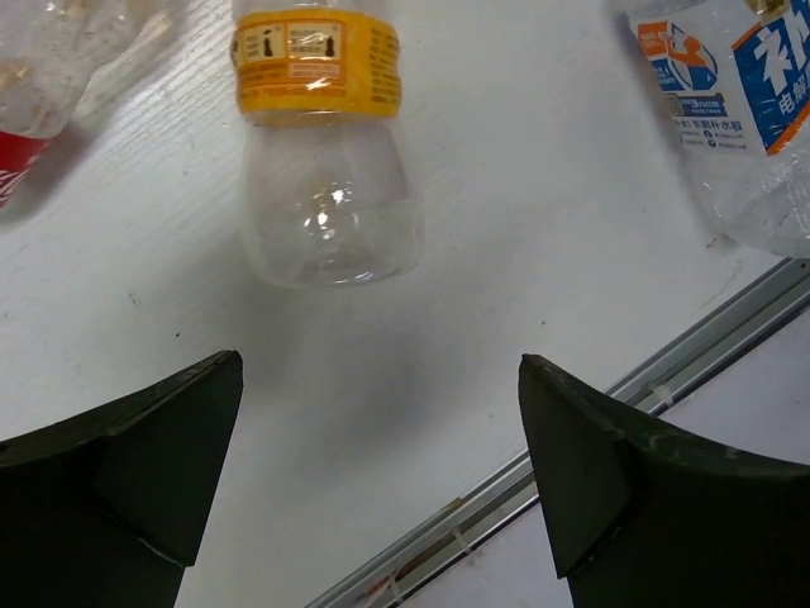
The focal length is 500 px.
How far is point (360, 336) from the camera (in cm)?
24.3
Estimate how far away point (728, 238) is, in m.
0.284
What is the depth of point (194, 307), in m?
0.216
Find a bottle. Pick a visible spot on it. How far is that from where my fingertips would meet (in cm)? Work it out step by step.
Where the fingertips would meet: at (377, 364), depth ≈ 14.9 cm
Bottle: at (333, 215), depth ≈ 21.9 cm
Ahead = object depth − fingertip depth = 21.9 − 14.9 = 7.0 cm
Right of the fingertips ≈ -2.2 cm
Down from the fingertips ≈ -5.8 cm
Straight-line distance = √(ahead² + right² + down²) = √(7.0² + (-2.2)² + (-5.8)²) = 9.4 cm
